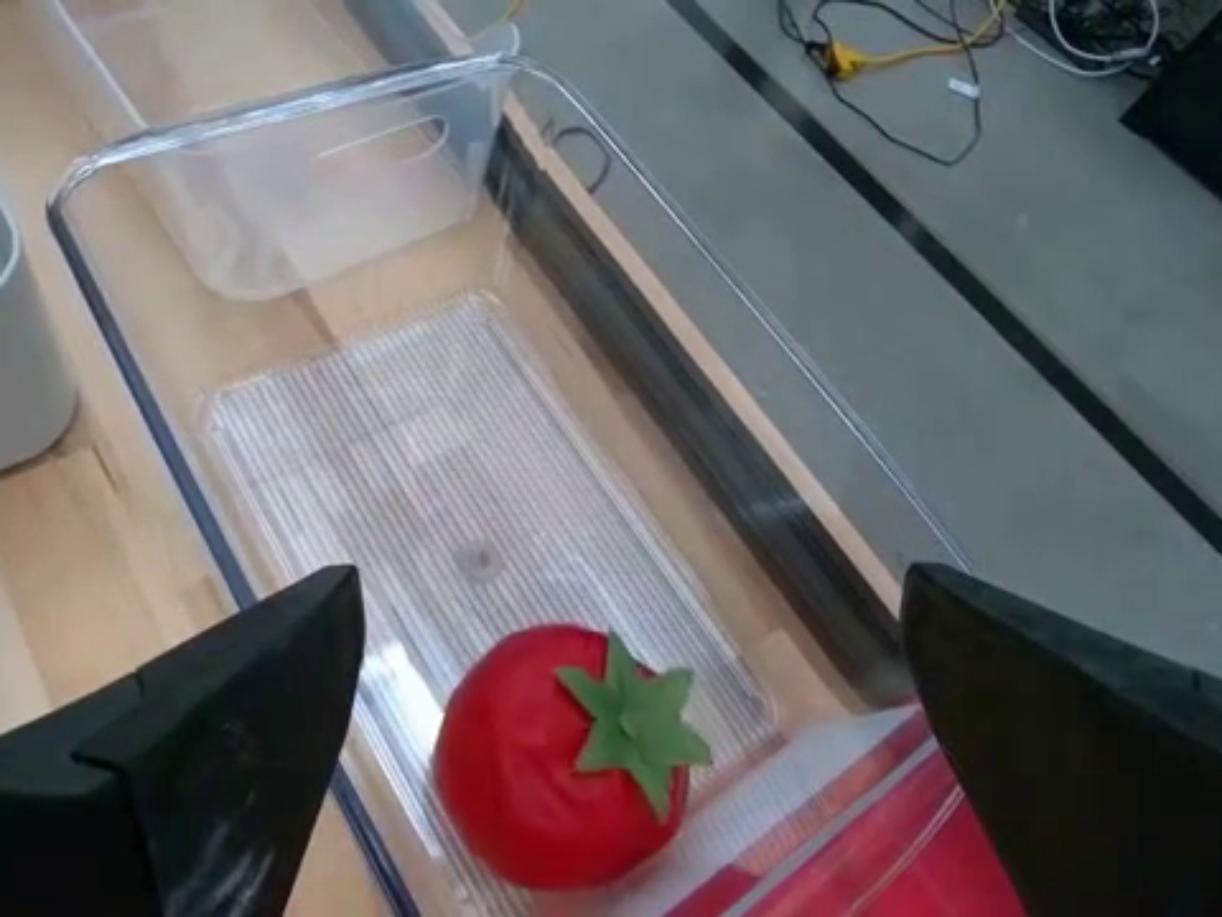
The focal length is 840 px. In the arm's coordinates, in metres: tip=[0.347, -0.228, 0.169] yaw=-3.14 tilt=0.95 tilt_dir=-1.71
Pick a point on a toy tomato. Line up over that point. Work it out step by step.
Toy tomato: at (566, 750)
Spot straight below the gripper: (512, 778)
Gap right in the picture ≈ 0.012 m
Gap up in the picture ≈ 0.007 m
Picture right, in the arm's axes = (cos(yaw), sin(yaw)) = (cos(-3.14), sin(-3.14)) = (-1.000, -0.002)
Picture up, in the arm's axes = (-sin(yaw), cos(yaw)) = (0.002, -1.000)
Move = gap right × picture right + gap up × picture up = 0.012 × (-1.000, -0.002) + 0.007 × (0.002, -1.000) = (-0.012, -0.007) m
New position = tip + move = (0.347, -0.228) + (-0.012, -0.007) = (0.335, -0.235) m
Length of the move = √((-0.012)² + (-0.007)²) = 0.014 m
Lined up already (within 0.02 m)? 0.014 < 0.02, so yes
